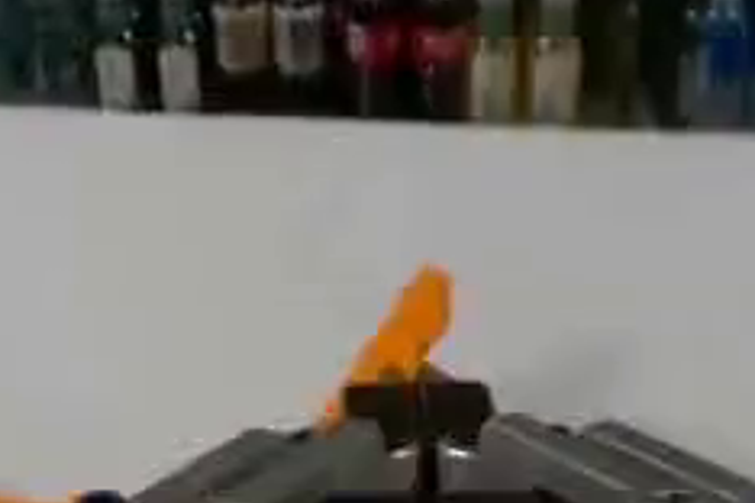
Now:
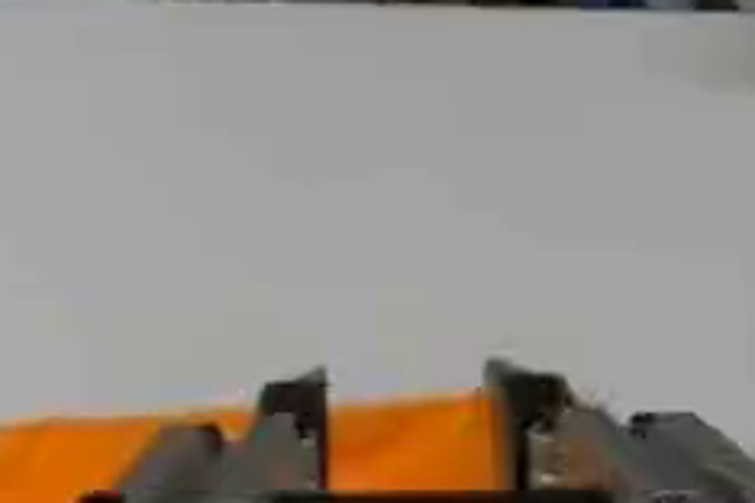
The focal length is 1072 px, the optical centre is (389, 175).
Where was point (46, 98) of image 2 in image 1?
[16, 317]
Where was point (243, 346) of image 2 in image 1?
out of view
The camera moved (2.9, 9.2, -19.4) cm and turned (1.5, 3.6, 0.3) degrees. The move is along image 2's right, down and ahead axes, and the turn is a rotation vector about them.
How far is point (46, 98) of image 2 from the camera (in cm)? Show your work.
Match in image 1: (16, 317)
Lens distortion: small
Without the rotation = (16, 317) rotated by (-1.5, -3.6, -0.3) degrees = (-62, 352)
Disparity in y = 352 - 98 = 254 px
Pixels from centre = 352 - 175 = 177 px
Depth = (focal length * move down - pixels from centre * move ahead) / disparity = (1072 * 9.2 - 177 * (-19.4)) / 254 = (9862.4 - (-3433.8)) / 254 = 13296.2 / 254 = 52.3 cm
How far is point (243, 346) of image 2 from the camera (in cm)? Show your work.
Match in image 1: out of view, so can't triangulate
Depth by eye ~ 35.8 cm
